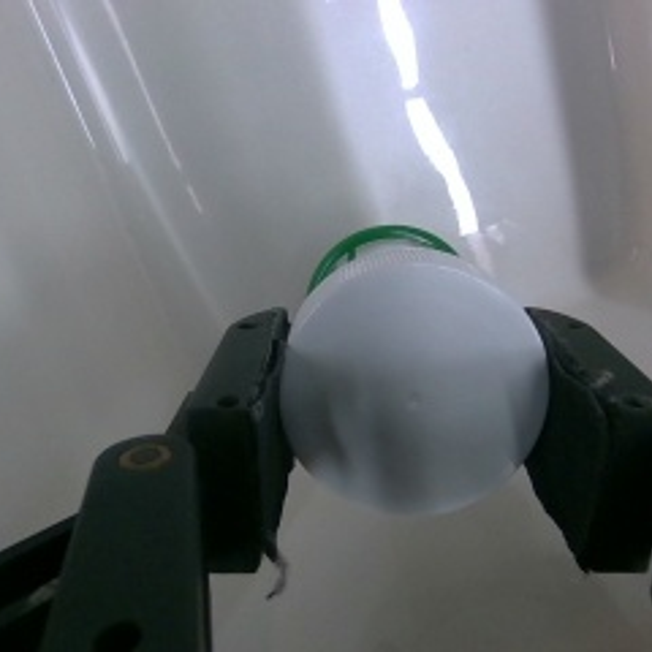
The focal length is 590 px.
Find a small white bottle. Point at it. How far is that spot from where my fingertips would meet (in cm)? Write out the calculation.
Where the fingertips would meet: pixel (403, 371), depth: about 11.2 cm
Small white bottle: pixel (411, 400), depth: about 8.9 cm
Forward = object depth - fingertip depth = 8.9 - 11.2 = -2.3 cm
Right of the fingertips: about -0.1 cm
Down from the fingertips: about 0.3 cm
Straight-line distance = sqrt(forward^2 + right^2 + down^2) = sqrt((-2.3)^2 + (-0.1)^2 + 0.3^2) = 2.3 cm
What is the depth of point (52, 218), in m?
0.167
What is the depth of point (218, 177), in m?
0.169
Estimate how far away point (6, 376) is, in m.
0.182
